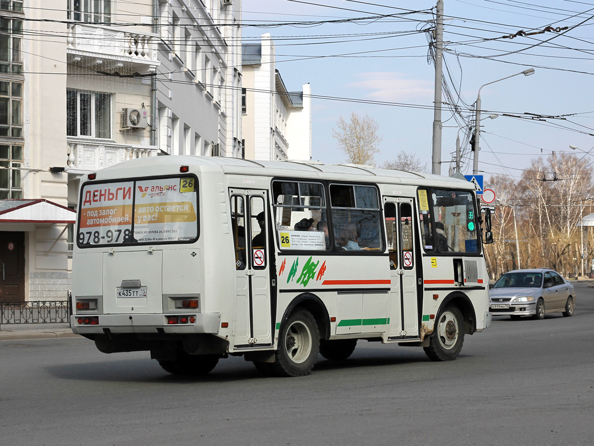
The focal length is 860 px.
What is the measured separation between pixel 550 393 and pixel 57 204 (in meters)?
20.6

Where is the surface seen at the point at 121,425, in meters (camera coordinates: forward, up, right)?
(7.80, -1.83, -1.59)

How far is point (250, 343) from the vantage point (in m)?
10.9

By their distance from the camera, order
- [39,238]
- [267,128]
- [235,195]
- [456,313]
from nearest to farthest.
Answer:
1. [235,195]
2. [456,313]
3. [39,238]
4. [267,128]

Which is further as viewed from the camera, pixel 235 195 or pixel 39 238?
pixel 39 238

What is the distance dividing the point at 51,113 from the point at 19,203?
11.1 ft

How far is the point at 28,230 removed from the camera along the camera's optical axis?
28072 mm

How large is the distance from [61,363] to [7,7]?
58.5 feet

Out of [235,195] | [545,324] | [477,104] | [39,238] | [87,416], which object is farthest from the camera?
[477,104]

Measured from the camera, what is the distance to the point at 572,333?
19769 millimetres

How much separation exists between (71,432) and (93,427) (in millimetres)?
276

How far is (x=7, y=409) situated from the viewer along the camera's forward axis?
881 cm

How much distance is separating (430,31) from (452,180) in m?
12.2

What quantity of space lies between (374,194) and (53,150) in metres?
17.9

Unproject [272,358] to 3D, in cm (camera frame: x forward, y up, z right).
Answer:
(1131, -177, -33)

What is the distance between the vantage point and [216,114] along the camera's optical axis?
44375 millimetres

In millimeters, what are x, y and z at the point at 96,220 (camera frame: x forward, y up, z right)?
(11464, 27, -2663)

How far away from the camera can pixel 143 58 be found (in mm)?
30302

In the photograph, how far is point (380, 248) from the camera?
13.0 metres

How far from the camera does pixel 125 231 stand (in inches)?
438

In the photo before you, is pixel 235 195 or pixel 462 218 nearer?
pixel 235 195

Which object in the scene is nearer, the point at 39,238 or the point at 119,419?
the point at 119,419

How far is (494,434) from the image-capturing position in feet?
24.1
